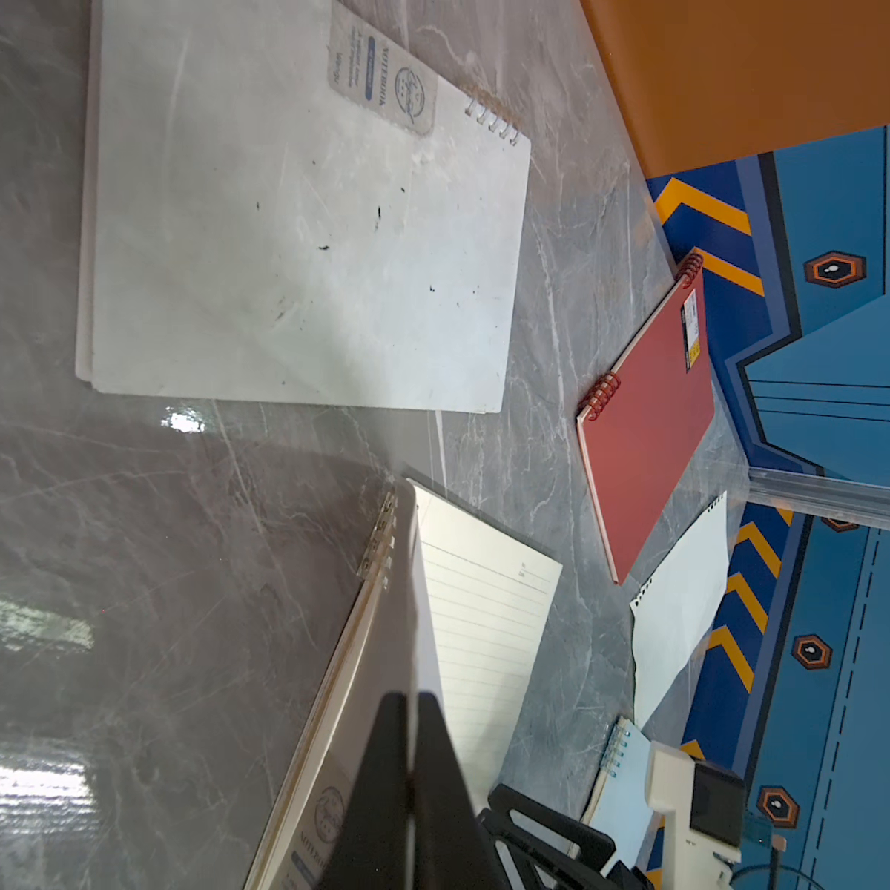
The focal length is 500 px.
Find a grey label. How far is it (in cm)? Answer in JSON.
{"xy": [375, 72], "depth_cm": 21.8}
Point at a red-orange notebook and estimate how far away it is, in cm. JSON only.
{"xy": [647, 409], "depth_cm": 45.9}
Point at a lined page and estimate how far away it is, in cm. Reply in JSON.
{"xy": [489, 579], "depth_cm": 32.8}
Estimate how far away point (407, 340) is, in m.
0.244
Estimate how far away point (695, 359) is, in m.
0.523
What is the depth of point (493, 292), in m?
0.283
